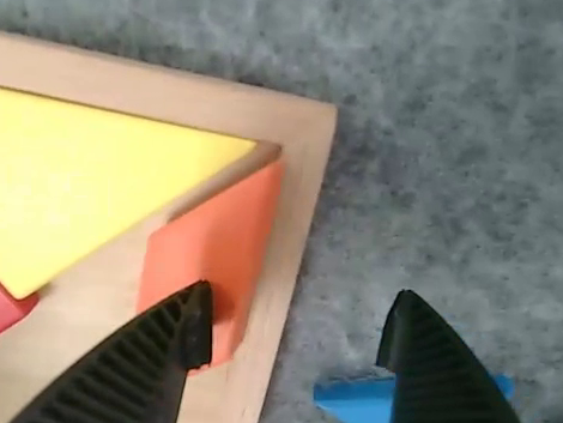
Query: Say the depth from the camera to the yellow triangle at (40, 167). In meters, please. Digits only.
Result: 0.113
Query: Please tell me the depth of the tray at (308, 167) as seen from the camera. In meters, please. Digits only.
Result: 0.115
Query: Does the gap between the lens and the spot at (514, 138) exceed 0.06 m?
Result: Yes.
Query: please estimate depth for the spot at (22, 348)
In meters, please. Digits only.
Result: 0.137
